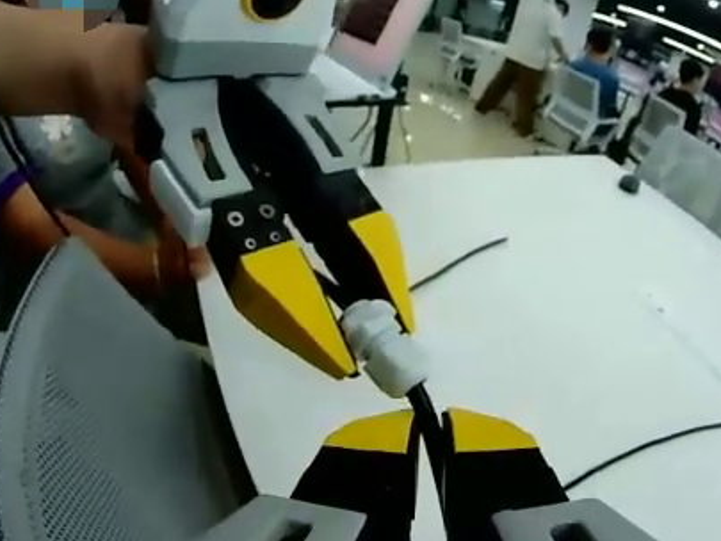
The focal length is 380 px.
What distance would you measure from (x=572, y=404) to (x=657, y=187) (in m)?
1.000

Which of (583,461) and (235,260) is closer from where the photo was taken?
(235,260)

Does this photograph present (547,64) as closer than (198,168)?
No

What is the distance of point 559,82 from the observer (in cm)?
233.4

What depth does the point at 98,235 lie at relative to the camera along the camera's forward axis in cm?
42.0

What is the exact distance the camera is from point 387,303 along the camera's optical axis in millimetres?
125

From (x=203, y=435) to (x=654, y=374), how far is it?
52.0 cm

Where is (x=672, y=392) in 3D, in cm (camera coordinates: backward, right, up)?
(-34.0, 38.4, -17.3)

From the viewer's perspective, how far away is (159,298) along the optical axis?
454 millimetres

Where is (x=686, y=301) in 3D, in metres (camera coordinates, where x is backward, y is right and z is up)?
(-0.479, 0.565, -0.076)

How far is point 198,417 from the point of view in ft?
1.019

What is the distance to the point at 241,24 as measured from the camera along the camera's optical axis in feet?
0.368

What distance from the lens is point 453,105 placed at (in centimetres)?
366.0

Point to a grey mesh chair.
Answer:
(100, 447)

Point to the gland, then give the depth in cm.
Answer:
(374,340), 11.5 cm

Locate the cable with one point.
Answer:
[428,420]

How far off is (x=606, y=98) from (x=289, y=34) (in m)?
2.871

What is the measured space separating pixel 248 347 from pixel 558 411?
32.2 centimetres

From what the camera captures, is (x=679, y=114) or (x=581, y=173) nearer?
(x=581, y=173)

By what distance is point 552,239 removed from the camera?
22.78 inches
